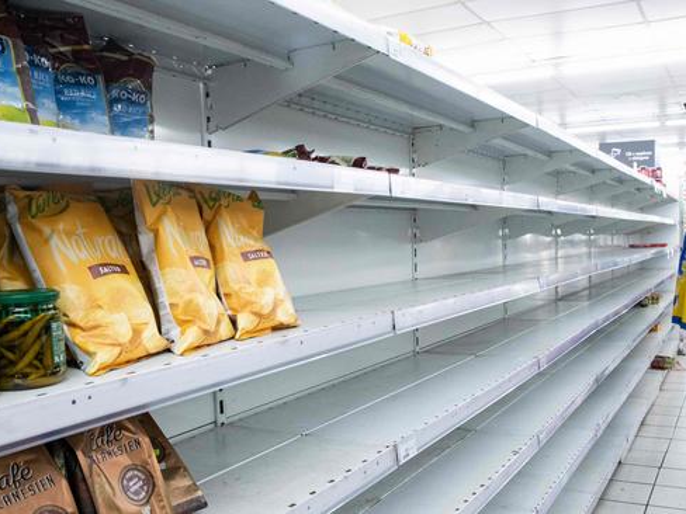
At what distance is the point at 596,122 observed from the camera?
38.2ft

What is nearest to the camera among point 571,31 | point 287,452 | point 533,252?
point 287,452

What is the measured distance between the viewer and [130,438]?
0.99 metres

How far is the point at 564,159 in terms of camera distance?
381 centimetres

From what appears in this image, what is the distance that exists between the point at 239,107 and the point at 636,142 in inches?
361

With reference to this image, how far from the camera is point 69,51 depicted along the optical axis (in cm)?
113

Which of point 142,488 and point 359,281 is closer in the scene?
point 142,488

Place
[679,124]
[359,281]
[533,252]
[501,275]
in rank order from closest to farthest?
1. [359,281]
2. [501,275]
3. [533,252]
4. [679,124]

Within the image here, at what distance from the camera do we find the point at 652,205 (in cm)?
816

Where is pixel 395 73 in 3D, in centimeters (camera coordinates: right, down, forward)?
(15, -53, 190)

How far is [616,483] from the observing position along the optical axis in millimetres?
3824

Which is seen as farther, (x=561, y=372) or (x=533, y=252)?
(x=533, y=252)

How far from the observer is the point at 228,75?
1.66 meters

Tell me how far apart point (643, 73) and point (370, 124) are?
23.1ft

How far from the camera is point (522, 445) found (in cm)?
243

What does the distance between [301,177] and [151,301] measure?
1.20ft

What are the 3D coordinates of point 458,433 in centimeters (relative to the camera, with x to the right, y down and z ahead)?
(49, 75, 275)

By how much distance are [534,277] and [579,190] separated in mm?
3505

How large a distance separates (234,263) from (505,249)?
10.5ft

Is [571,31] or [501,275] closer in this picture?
[501,275]

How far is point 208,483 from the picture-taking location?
55.8 inches

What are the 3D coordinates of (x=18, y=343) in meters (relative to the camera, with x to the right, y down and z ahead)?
(-0.43, 0.11, 0.87)

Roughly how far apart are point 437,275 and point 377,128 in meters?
0.88
